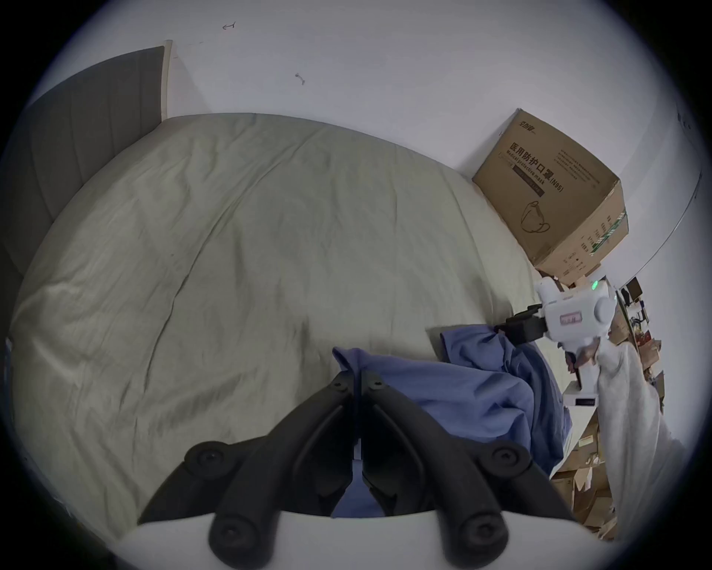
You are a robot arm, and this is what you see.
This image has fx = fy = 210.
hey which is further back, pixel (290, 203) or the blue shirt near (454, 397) Pixel (290, 203)
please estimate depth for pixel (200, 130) 40.2 cm
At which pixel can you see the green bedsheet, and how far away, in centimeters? (238, 248), 24.1 cm
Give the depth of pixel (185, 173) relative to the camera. 28.6 cm
